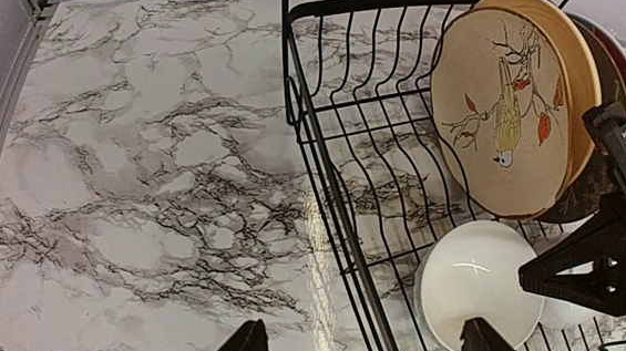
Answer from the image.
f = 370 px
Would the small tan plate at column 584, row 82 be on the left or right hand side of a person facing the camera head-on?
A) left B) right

A

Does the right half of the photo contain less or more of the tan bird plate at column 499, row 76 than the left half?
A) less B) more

B

